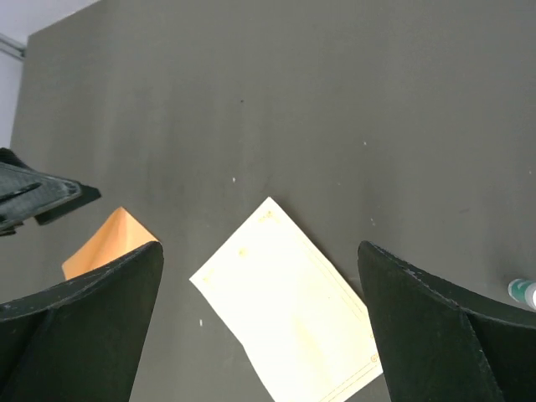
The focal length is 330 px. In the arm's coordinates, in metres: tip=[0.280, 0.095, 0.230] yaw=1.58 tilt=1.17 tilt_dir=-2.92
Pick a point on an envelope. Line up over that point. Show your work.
Envelope: pixel (300, 324)
Spot straight below the gripper: (358, 270)
Offset right in the picture ~ -0.067 m
Offset up in the picture ~ -0.056 m
Picture right, in the arm's axes = (cos(yaw), sin(yaw)) = (cos(1.58), sin(1.58)) = (-0.009, 1.000)
Picture up, in the arm's axes = (-sin(yaw), cos(yaw)) = (-1.000, -0.009)
Move = offset right * picture right + offset up * picture up = -0.067 * (-0.009, 1.000) + (-0.056) * (-1.000, -0.009) = (0.057, -0.066) m
Goal = tip + move = (0.280, 0.095) + (0.057, -0.066) = (0.337, 0.029) m
Length of the move = sqrt(0.057**2 + (-0.066)**2) = 0.087 m
Already lined up (within 0.02 m)? 0.087 >= 0.02, so no
